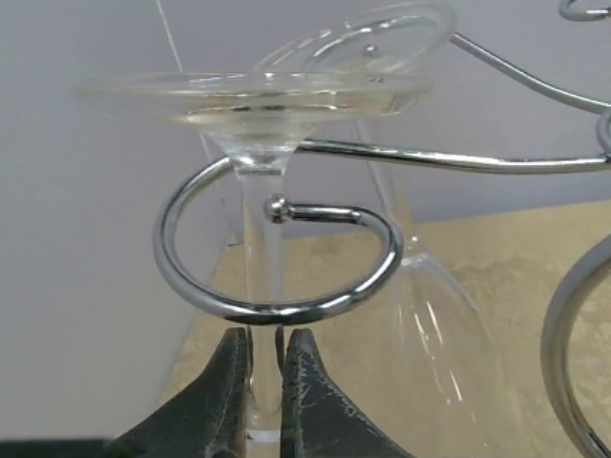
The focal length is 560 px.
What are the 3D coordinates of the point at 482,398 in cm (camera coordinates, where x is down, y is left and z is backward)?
(14.4, -15.0, -46.7)

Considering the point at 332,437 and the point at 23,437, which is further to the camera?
the point at 23,437

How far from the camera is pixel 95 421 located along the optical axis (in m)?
0.454

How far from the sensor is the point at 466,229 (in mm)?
698

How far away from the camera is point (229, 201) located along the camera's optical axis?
81.2cm

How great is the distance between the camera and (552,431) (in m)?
0.425

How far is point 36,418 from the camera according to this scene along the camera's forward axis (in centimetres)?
39.0

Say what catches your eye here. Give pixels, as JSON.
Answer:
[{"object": "inverted wine glass", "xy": [256, 94]}]

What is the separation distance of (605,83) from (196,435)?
2.384 ft

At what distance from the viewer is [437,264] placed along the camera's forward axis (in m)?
0.643

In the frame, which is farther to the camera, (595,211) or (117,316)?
(595,211)

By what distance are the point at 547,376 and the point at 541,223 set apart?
532mm

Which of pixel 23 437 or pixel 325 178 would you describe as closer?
pixel 23 437

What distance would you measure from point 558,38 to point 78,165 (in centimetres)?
54.2

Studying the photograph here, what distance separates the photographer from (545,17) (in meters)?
0.641

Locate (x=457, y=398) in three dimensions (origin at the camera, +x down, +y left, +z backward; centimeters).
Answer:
(14.4, -13.0, -47.0)

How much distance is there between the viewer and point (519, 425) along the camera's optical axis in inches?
17.19

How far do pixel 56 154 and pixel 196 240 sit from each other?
26.4cm
